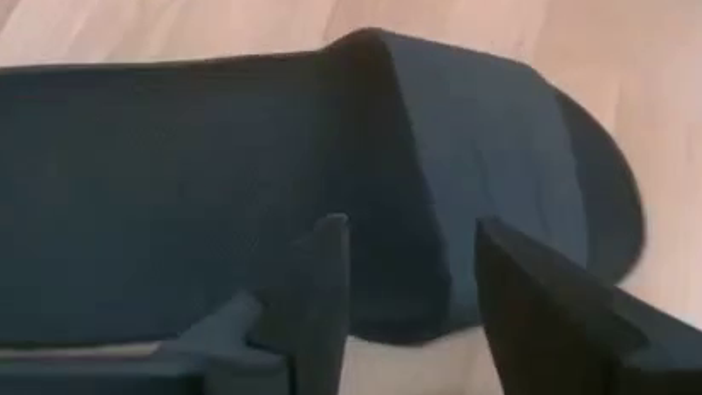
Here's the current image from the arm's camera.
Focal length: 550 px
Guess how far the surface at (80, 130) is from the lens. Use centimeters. The camera is 15.0 centimeters from the surface at (80, 130).
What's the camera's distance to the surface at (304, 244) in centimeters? Maybe 9.0 centimeters.
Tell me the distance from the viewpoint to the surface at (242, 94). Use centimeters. I'd estimate 16.6 centimeters.
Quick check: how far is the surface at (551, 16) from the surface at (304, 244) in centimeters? I get 20.8 centimeters.
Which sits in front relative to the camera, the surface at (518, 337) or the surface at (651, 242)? That would be the surface at (518, 337).
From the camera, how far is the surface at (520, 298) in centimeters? It's roughly 8.5 centimeters from the lens.
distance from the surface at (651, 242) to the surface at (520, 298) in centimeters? Straight line: 20.2 centimeters.
